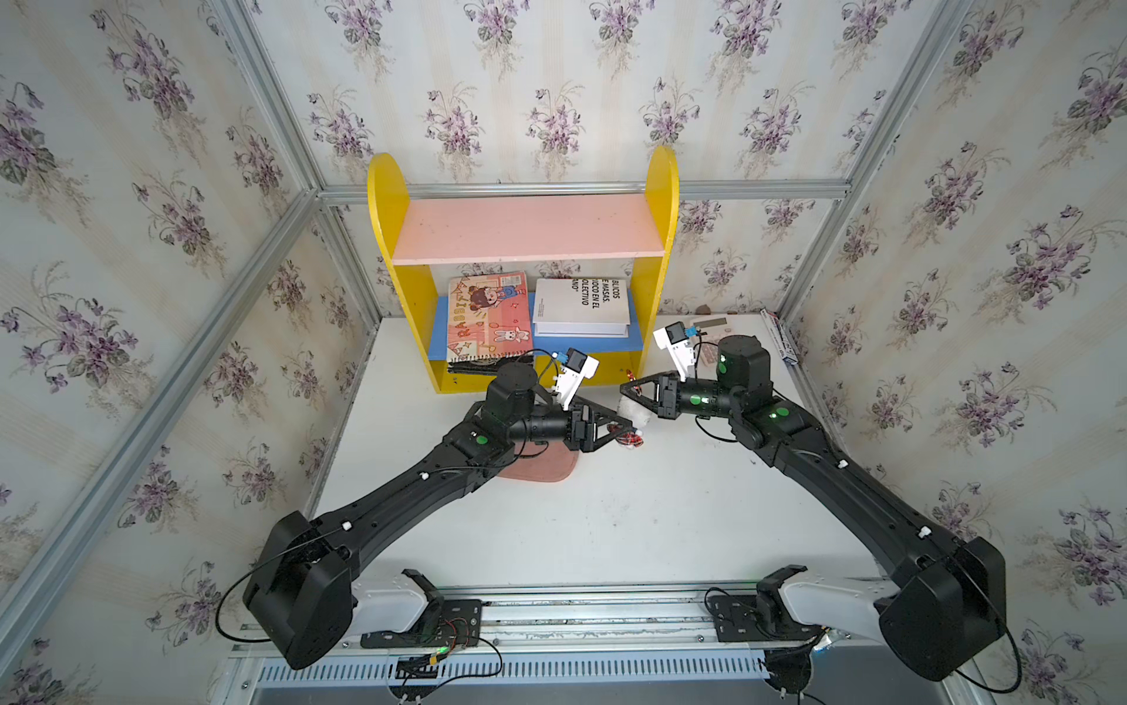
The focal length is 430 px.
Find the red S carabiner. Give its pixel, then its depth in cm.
(630, 440), 69.2 cm
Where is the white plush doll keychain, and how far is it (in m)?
(640, 417), 0.696 m
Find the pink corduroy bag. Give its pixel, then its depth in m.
(543, 460), 0.908 m
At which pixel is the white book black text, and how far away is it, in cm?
(564, 307), 99.2 cm
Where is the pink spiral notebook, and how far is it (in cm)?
(489, 318), 102.1 cm
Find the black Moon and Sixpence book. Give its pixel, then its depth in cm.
(475, 366), 108.2 cm
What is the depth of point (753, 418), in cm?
57.2
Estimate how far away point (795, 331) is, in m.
1.249
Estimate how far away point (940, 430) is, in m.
0.789
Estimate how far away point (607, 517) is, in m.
0.875
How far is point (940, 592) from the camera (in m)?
0.386
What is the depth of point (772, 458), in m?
0.556
